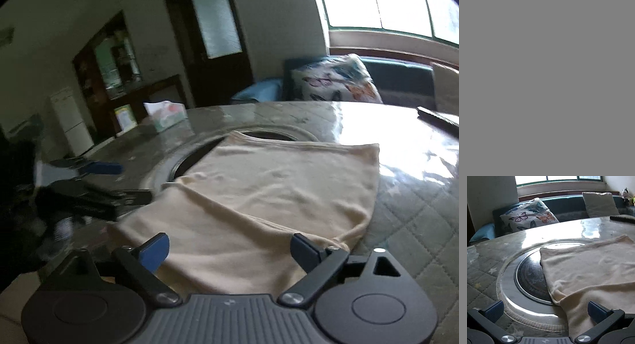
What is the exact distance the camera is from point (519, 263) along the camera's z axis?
0.33 m

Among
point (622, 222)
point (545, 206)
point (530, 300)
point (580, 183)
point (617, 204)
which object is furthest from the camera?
point (580, 183)

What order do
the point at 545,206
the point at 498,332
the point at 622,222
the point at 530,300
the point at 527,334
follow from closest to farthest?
the point at 498,332 → the point at 527,334 → the point at 530,300 → the point at 622,222 → the point at 545,206

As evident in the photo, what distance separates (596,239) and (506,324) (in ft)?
1.17

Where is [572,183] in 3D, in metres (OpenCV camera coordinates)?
(0.436, -1.552, 2.307)

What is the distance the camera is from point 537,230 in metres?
0.54

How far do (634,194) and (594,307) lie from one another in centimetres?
259.0

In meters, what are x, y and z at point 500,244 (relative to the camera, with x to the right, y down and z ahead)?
(-0.189, -0.061, 0.463)

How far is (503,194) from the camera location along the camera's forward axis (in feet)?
5.29

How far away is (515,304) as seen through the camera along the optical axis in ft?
0.69

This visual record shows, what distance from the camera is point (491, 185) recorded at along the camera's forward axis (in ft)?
4.89

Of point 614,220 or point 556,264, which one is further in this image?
point 614,220

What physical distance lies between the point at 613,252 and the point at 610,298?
0.639 ft

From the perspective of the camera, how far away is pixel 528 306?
0.672ft

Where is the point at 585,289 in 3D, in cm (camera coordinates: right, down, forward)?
(4.9, 4.1, 17.6)

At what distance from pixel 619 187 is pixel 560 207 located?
1501mm

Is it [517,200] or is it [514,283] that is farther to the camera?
[517,200]

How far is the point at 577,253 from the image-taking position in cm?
33.9

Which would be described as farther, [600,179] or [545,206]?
[600,179]

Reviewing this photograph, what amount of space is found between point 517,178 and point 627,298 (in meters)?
2.68

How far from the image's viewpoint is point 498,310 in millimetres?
116

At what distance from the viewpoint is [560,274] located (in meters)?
0.27

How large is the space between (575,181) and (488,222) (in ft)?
6.13
